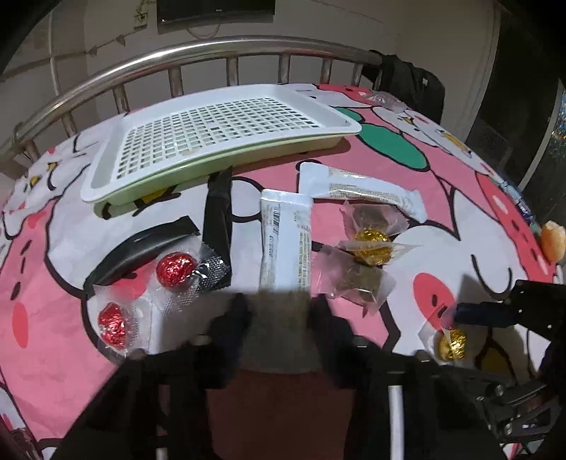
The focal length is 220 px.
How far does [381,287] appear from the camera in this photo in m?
0.12

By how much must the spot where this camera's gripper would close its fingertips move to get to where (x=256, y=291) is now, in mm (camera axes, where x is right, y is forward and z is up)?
(-14, 2, 5)

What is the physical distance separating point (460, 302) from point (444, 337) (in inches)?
1.81

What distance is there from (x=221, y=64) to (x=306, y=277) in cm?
52.4

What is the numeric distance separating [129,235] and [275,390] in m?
0.16

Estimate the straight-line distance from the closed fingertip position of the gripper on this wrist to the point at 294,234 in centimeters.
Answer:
4.6

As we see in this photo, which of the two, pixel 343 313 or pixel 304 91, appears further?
pixel 304 91

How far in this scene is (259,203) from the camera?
18.0cm

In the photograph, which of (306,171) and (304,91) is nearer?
(306,171)

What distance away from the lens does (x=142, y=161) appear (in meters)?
0.20

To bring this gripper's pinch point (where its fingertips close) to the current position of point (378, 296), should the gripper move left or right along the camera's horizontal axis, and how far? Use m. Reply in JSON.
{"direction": "right", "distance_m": 0.060}

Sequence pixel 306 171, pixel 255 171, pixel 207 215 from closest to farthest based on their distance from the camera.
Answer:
1. pixel 207 215
2. pixel 306 171
3. pixel 255 171

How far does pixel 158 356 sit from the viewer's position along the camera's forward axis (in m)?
0.07

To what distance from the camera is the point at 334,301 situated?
0.435ft

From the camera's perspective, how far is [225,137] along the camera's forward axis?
23.1cm

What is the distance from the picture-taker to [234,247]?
15.2 centimetres

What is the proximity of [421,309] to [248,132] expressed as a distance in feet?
0.83

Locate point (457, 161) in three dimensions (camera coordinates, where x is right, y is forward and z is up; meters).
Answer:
(0.352, 0.298, 0.164)

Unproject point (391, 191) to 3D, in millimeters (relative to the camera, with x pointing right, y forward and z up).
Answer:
(99, 172, 46)

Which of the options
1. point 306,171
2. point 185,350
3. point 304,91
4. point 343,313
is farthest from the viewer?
point 304,91

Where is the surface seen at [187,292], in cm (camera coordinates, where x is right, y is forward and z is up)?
(-5.9, 12.8, -3.1)

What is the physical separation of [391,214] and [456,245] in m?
0.09

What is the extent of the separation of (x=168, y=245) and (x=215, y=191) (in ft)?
0.18

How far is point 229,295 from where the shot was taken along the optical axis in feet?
0.43

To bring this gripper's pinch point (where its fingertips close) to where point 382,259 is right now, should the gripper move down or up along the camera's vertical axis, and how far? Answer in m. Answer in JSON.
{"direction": "up", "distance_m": 0.025}

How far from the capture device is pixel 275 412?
9.0 cm
